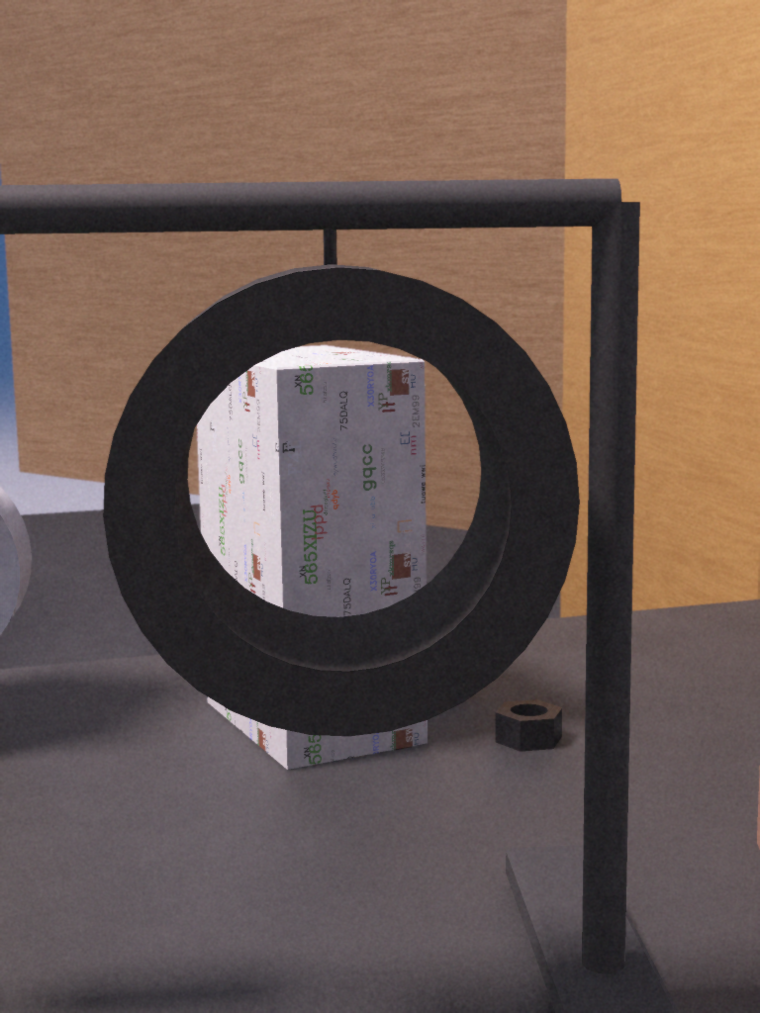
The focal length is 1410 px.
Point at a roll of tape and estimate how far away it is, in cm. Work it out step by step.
Pixel: (398, 641)
Endpoints: (174, 669), (508, 334)
Span in pixels = sqrt((508 - 174)^2 + (669 - 334)^2) = 473 px
True span ≈ 10.7 cm
Distance = focal length * true span / span in pixels = 1410 * 10.7 / 473 = 31.9 cm
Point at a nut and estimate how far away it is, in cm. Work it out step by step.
Pixel: (528, 725)
Endpoints: (496, 725), (561, 725)
Span in pixels = 561 - 496 = 65 px
True span ≈ 2.8 cm
Distance = focal length * true span / span in pixels = 1410 * 2.8 / 65 = 60.7 cm
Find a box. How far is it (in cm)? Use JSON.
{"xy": [319, 503], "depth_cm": 56.1}
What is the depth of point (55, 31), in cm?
539.7
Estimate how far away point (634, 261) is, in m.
0.35
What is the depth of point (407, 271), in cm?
459.6
